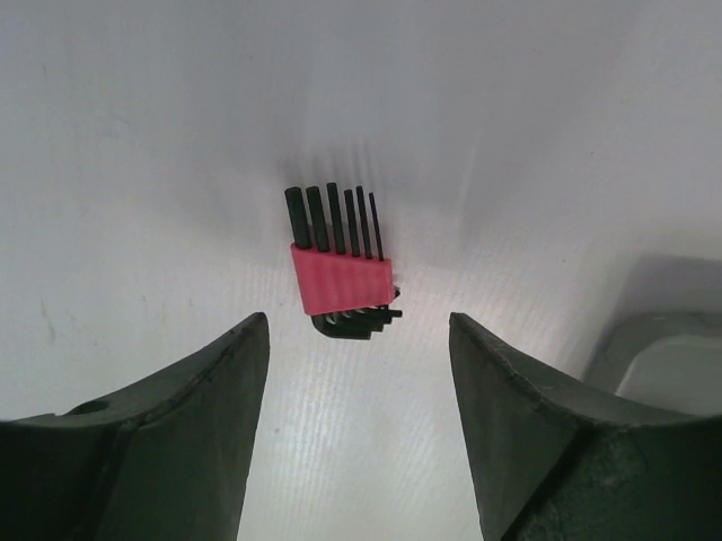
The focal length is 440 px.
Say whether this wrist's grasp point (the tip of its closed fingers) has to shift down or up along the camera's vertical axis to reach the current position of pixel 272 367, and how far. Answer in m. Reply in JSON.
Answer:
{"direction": "down", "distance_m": 0.023}

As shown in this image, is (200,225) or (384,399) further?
(384,399)

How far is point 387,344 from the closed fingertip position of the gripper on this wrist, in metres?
0.036

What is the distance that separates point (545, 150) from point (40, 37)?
0.157 m

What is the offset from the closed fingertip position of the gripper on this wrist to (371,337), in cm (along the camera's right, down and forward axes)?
(0.5, 0.9, 3.0)

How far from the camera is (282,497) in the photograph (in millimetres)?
234

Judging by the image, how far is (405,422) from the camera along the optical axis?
0.204m

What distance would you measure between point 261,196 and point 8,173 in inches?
3.42

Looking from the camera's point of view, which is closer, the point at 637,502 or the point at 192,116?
the point at 637,502

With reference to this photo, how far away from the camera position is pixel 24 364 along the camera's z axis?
19.1cm

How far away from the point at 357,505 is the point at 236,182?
18.4 centimetres

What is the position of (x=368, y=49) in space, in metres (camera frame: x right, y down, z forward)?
(0.001, -0.065, 0.128)

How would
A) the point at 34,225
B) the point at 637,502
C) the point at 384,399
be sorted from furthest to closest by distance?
the point at 384,399
the point at 34,225
the point at 637,502

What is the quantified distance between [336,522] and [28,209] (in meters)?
0.213

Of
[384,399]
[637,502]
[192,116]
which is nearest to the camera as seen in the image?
[637,502]

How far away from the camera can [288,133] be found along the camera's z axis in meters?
0.140

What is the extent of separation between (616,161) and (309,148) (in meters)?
0.100

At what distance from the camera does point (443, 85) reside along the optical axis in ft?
0.433

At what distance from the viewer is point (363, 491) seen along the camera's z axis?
23.0cm

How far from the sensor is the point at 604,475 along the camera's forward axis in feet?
0.182

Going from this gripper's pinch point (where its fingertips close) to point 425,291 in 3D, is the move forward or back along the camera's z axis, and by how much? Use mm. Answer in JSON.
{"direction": "forward", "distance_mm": 19}

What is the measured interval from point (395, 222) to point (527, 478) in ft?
0.312

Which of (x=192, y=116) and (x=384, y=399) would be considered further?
(x=384, y=399)

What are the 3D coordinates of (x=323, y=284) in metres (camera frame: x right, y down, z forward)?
(-0.015, 0.005, 0.157)

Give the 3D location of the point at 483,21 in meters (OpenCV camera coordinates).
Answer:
(0.034, -0.071, 0.124)

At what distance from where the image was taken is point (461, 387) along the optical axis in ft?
0.429

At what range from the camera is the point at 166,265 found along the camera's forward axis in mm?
165
